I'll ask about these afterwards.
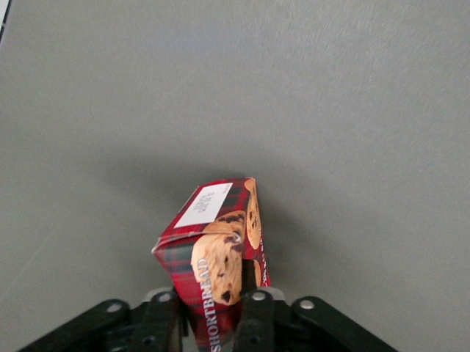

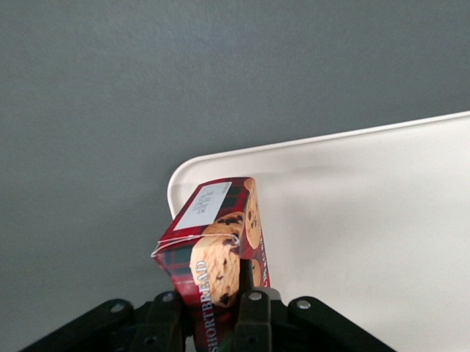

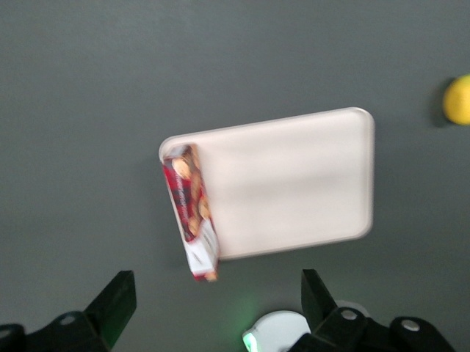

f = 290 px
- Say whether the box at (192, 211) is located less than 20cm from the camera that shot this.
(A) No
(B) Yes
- A
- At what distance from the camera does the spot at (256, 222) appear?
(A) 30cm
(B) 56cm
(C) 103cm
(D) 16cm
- B
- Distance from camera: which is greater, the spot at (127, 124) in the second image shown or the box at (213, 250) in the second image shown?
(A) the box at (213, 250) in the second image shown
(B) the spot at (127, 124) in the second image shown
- B
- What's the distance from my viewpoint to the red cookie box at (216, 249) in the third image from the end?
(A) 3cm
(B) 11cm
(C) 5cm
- B
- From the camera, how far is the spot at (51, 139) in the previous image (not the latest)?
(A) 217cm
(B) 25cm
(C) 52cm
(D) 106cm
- B
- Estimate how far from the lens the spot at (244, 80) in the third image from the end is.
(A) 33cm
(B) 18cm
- B
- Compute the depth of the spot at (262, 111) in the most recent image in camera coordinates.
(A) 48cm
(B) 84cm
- A
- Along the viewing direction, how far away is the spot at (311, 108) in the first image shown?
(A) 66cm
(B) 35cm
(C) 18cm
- C
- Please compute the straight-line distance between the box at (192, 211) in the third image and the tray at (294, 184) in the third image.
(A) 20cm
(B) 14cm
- A
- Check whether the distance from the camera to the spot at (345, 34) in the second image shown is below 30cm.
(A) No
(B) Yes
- B
